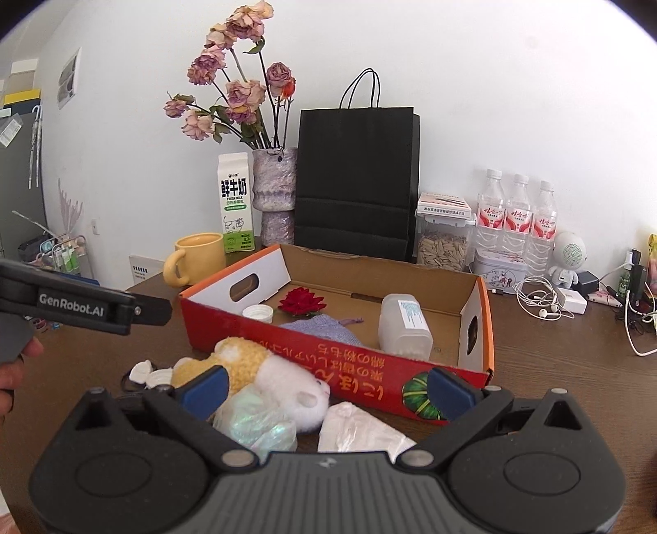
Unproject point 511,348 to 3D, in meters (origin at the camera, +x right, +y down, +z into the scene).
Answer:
(0.244, 0.070, 0.354)

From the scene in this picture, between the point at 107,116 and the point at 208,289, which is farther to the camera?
the point at 107,116

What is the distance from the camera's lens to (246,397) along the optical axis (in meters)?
0.203

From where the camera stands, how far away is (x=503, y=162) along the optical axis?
0.529 meters

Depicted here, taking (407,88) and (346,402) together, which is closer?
(346,402)

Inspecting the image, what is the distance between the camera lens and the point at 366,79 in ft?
1.844

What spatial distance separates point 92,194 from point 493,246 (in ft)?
5.845

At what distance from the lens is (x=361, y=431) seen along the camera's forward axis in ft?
0.731

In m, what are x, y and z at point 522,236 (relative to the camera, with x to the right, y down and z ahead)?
(0.402, -0.125, 0.534)

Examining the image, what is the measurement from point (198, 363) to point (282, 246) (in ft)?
1.005

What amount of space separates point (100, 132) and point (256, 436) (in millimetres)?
1620

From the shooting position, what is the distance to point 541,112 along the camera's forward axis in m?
0.444

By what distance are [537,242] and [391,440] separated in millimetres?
541

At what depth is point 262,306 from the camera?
1.370 feet

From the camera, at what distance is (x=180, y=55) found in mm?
712

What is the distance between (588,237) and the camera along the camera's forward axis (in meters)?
0.497
